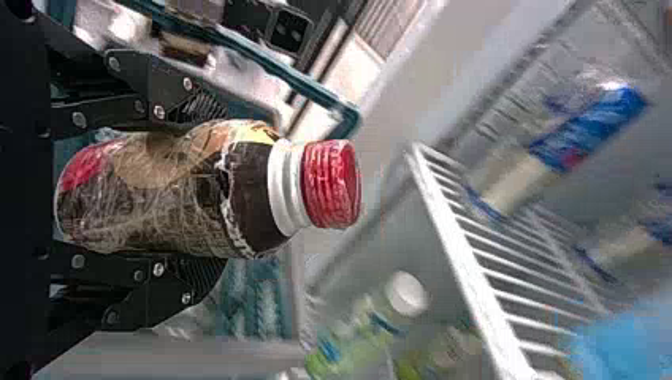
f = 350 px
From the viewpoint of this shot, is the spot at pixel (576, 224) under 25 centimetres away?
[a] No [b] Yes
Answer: [a]
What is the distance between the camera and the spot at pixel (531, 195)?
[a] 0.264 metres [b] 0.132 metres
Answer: [a]
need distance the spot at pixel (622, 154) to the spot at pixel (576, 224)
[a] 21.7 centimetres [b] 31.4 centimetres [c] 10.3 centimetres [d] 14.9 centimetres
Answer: [c]
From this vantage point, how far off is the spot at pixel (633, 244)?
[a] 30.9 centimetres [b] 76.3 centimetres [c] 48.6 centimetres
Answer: [a]
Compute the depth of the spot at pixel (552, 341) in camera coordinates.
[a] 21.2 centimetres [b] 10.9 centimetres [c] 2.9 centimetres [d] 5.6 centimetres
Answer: [a]
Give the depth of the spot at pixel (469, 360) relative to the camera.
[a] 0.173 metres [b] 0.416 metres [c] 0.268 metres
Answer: [b]
